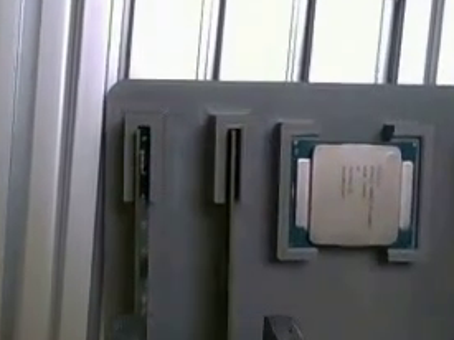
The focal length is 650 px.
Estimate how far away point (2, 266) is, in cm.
29.2
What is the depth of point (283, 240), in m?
0.272
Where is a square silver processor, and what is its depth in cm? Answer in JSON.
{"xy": [357, 179], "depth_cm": 26.8}
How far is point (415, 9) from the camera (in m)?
0.288
